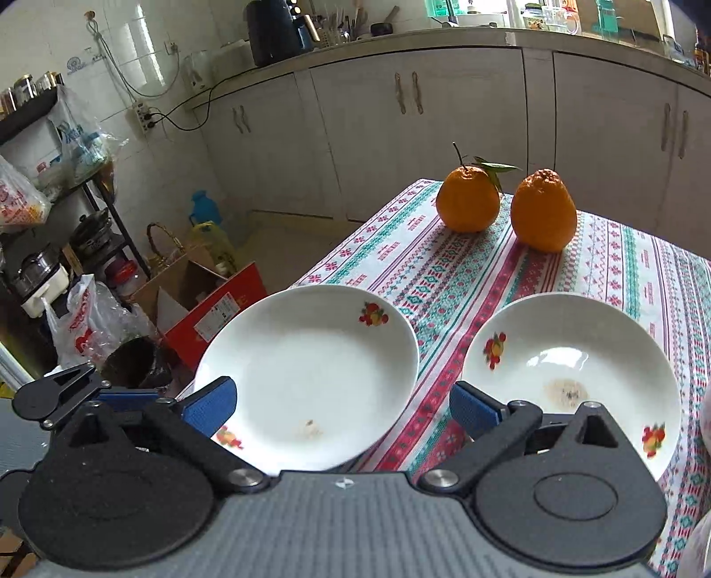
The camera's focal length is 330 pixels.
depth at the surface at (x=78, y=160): 78 centimeters
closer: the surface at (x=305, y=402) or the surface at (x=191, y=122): The surface at (x=305, y=402)
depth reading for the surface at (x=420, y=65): 79 centimeters
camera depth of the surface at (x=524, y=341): 24 centimeters
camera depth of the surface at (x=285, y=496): 5 centimeters
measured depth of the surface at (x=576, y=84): 56 centimeters
